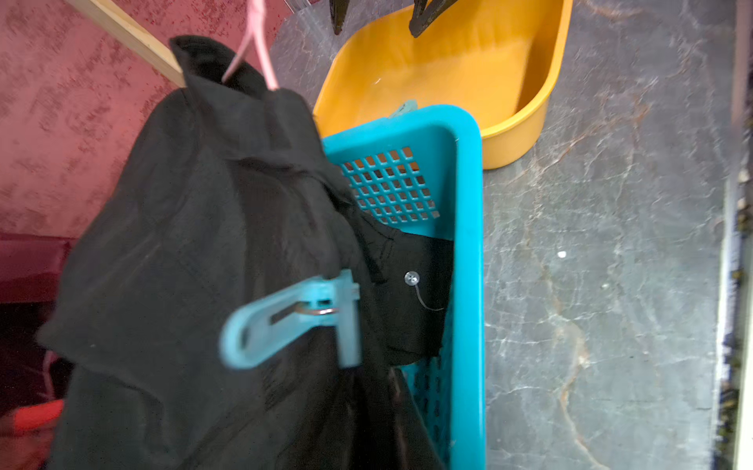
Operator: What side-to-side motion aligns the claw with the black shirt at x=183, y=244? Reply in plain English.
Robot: With respect to the gripper tips, the lateral displacement of the black shirt at x=183, y=244 is 10.8 cm to the left.
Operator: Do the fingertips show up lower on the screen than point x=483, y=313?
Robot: Yes.
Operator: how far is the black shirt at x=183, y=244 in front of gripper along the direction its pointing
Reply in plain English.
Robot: Only counting the approach direction, the black shirt at x=183, y=244 is forward of the fingertip plane by 6.9 cm.
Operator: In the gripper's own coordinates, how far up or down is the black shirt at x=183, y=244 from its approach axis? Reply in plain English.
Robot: Looking through the wrist camera, the vertical separation between the gripper's forward line and the black shirt at x=183, y=244 is 1.5 cm up.
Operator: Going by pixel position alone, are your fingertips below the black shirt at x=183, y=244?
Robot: Yes.
